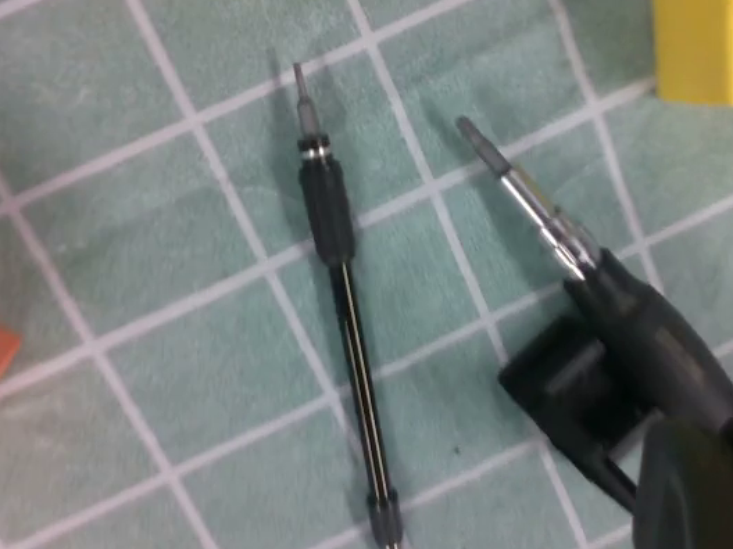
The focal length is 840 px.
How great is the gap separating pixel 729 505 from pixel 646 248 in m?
0.157

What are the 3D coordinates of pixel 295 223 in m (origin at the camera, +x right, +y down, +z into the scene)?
(-0.018, -0.013, 0.219)

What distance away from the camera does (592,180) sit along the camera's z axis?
8.92 inches

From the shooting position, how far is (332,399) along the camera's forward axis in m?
0.228

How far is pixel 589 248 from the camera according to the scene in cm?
21.9

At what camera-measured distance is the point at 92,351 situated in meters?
0.218

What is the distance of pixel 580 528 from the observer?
0.244 m

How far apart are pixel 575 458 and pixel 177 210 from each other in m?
0.122

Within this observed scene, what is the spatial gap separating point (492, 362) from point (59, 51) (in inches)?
5.30

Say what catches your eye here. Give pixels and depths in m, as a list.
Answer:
- black-handled screwdriver [619, 309]: 0.214 m

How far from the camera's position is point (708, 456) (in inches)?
3.75

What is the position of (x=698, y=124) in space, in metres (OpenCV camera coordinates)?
(0.089, -0.040, 0.228)

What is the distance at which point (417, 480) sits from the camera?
0.235 metres

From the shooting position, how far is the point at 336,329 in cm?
22.5

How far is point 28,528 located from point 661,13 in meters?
0.210
